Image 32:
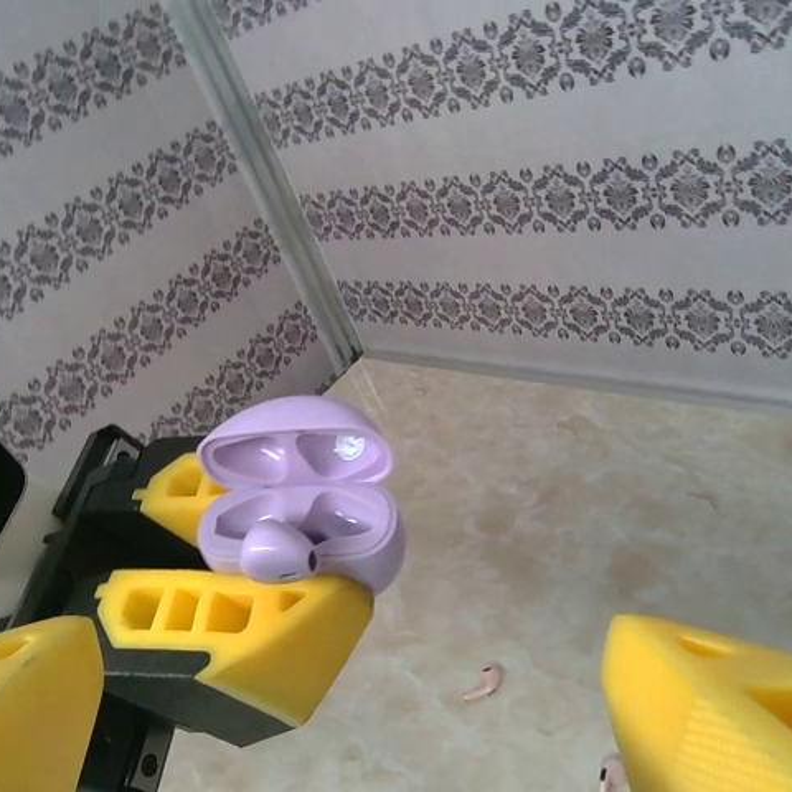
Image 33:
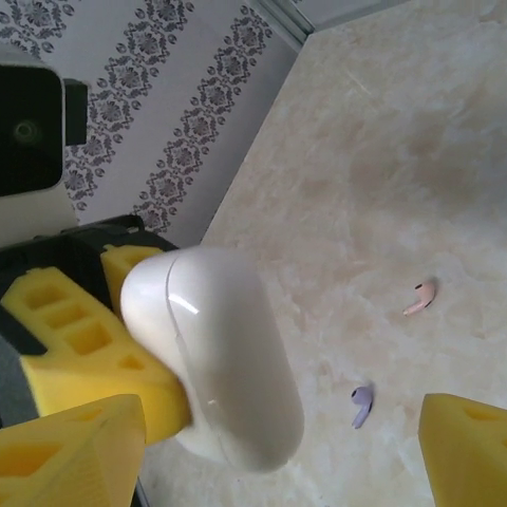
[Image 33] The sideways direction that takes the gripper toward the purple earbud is right.
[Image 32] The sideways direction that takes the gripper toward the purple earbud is left.
